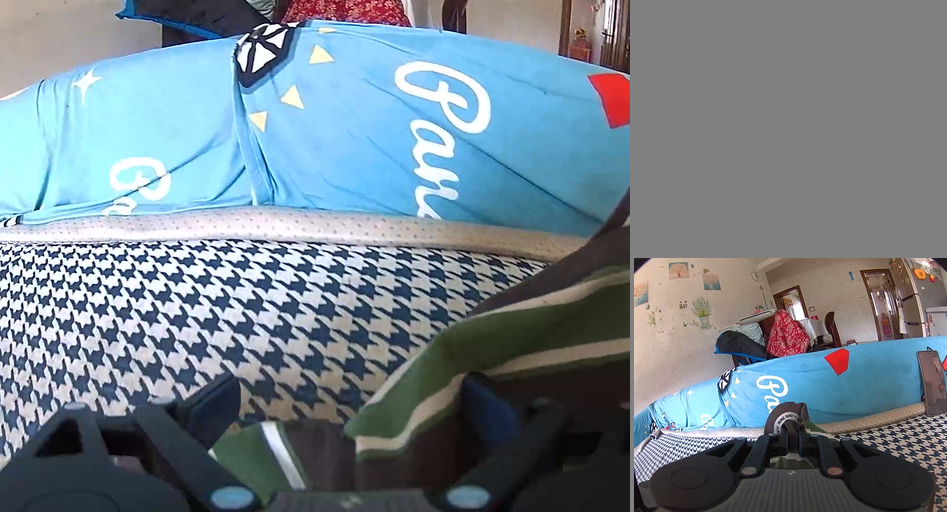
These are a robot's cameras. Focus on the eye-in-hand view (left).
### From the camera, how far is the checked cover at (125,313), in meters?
0.273 meters

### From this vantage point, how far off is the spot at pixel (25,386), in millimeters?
220 millimeters

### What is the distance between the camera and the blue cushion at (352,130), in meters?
0.324 meters

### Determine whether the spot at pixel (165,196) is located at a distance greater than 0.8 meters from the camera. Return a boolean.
false

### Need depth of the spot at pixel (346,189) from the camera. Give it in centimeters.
34.1 centimeters

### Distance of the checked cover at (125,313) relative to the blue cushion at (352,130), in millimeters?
231 millimeters

